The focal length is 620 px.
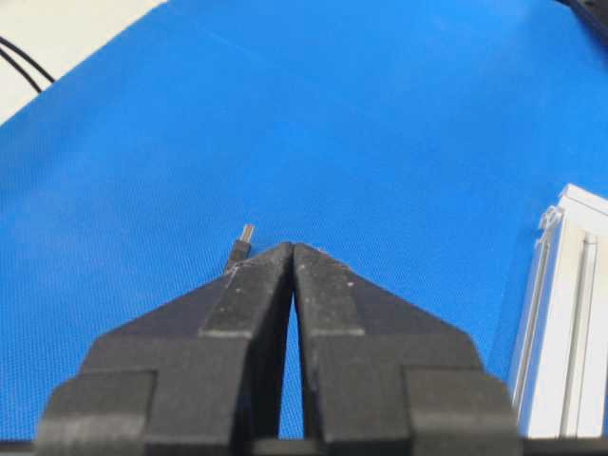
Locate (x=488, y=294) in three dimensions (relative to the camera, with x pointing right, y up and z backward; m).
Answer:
(0.090, -0.028, -0.296)

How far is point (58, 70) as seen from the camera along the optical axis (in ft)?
1.120

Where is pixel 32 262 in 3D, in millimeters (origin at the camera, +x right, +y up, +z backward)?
(-110, -11, -255)

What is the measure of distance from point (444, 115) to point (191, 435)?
34.3 centimetres

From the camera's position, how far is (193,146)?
0.318 metres

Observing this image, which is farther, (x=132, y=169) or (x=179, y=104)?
(x=179, y=104)

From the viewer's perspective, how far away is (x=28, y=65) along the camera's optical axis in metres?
0.335

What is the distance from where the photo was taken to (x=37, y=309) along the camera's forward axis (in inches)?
9.53

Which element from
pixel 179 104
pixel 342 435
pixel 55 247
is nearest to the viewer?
pixel 342 435

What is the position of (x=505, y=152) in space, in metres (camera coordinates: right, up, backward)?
(0.122, 0.050, -0.366)

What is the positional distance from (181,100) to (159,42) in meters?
0.053

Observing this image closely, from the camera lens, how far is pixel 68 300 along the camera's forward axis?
248 millimetres

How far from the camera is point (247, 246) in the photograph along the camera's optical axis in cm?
27.9

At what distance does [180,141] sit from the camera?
0.319 meters

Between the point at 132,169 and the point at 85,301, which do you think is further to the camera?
the point at 132,169

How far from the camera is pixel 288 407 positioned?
23.8 cm

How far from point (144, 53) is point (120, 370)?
31.8 centimetres

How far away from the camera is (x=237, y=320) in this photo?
0.292 feet

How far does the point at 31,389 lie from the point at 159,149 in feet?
0.445

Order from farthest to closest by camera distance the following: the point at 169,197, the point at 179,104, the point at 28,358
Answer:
the point at 179,104 > the point at 169,197 > the point at 28,358

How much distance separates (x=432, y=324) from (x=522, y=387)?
0.598ft

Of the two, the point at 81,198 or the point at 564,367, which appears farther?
the point at 81,198

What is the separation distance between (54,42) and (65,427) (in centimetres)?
34.0
